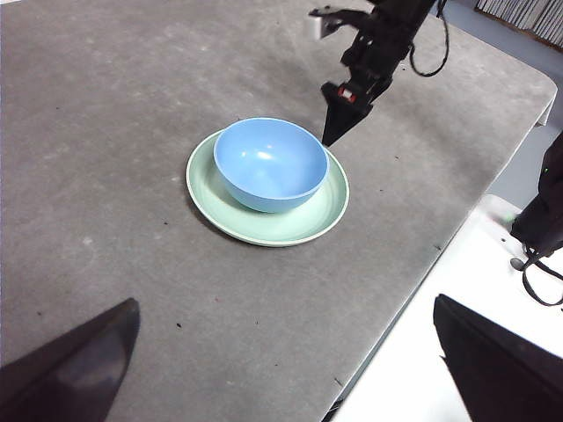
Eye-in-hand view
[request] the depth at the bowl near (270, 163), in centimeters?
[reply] 53 centimeters
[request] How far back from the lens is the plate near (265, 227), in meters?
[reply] 0.46 meters
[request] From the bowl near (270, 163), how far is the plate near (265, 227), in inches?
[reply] 4 inches
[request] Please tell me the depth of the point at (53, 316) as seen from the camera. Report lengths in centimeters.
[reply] 37 centimeters
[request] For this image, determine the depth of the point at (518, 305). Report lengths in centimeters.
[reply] 47 centimeters
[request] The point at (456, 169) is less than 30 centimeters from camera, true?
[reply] no
